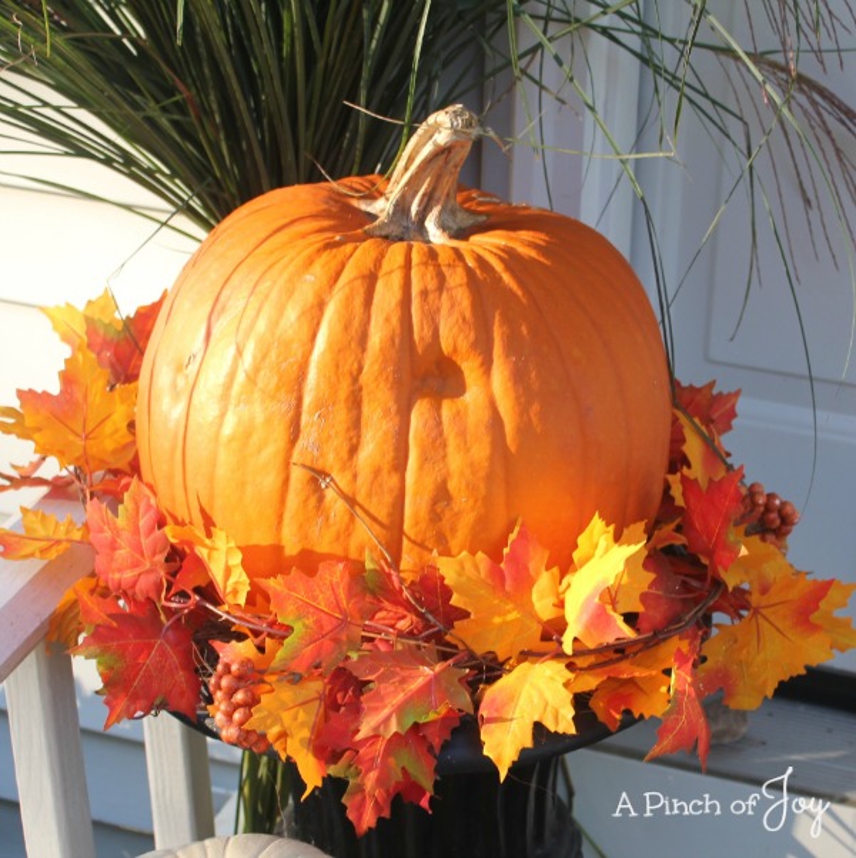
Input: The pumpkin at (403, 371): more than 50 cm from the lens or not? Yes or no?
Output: Yes
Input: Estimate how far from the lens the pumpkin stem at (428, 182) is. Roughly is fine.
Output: Around 106 cm
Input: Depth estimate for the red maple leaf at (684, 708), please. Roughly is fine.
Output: Around 97 cm
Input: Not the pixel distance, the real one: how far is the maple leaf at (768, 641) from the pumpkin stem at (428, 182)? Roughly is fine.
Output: Around 34 cm
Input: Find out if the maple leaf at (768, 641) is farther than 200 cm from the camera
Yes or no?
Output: No
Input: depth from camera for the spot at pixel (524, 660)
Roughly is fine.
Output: Around 99 cm
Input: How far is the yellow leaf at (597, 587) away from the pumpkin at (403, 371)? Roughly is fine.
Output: Around 17 cm
